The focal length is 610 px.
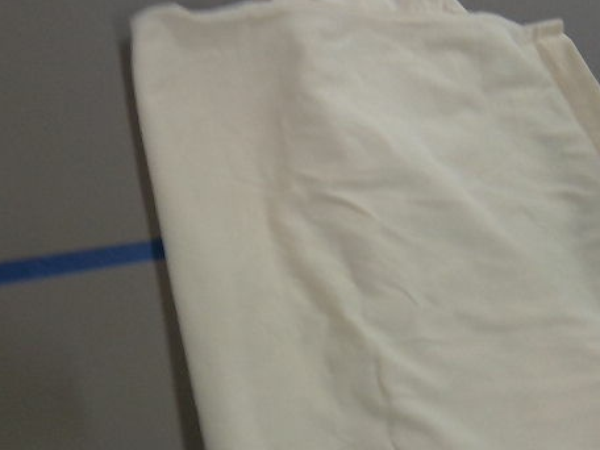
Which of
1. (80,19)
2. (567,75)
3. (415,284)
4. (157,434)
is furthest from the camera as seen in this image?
(567,75)

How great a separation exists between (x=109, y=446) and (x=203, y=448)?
3.3 cm

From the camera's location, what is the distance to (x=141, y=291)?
220 mm

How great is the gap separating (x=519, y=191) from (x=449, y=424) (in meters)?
0.126

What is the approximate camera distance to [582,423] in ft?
0.934

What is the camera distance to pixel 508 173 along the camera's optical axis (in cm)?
31.6

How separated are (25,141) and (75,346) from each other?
77 mm

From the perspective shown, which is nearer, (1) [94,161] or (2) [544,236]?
(1) [94,161]

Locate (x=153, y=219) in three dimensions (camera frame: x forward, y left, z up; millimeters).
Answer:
(230, 56, 2)

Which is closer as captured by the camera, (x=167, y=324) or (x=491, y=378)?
(x=167, y=324)

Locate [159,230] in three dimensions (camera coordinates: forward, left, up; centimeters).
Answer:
(23.0, 5.3, -0.2)

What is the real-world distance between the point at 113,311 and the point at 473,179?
0.589 feet

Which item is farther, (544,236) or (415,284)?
(544,236)

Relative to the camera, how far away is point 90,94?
0.760 feet

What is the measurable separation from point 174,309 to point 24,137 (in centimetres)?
8.4

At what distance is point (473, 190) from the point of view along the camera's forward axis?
29.7 centimetres

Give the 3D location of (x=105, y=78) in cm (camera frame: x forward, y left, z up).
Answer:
(23.5, 7.6, 5.8)

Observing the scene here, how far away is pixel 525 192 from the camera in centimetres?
31.7

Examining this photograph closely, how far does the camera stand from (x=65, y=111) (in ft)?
0.742

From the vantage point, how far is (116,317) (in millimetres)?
215

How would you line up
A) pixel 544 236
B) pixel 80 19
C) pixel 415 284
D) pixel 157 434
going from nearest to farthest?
pixel 157 434
pixel 80 19
pixel 415 284
pixel 544 236

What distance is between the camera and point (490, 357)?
0.272m

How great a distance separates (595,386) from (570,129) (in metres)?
0.137
